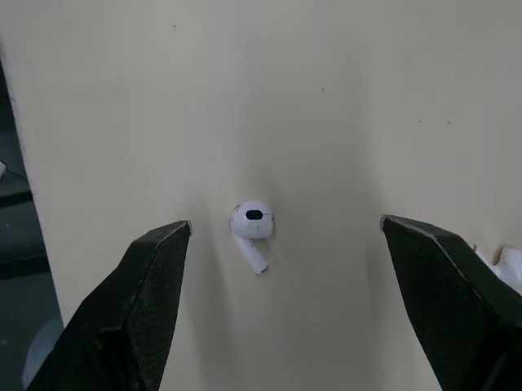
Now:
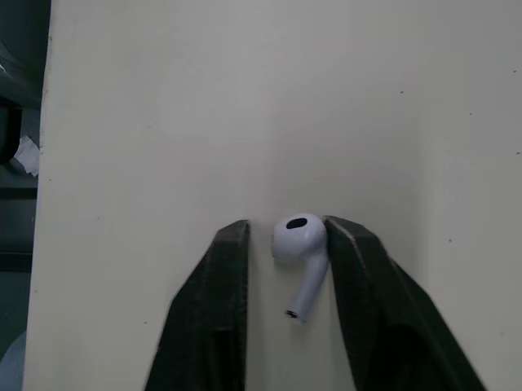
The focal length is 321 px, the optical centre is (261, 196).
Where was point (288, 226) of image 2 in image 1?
[247, 216]
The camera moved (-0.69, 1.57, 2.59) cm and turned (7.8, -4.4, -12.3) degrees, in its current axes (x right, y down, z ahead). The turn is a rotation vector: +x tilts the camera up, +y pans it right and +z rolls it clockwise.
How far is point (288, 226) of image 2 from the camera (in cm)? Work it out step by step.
Same point in image 1: (247, 216)
Lens distortion: small
Without the rotation = (247, 216) rotated by (-7.8, 4.4, 12.3) degrees = (263, 259)
Disparity in y = 259 − 226 = 33 px
Pixels from centre = 259 − 196 = 63 px
Depth = (focal length × move down − pixels from centre × move ahead) / disparity = (321 × 1.57 − 63 × 2.59) / 33 = (503.97 − 163.17) / 33 = 340.8 / 33 = 10.3 cm
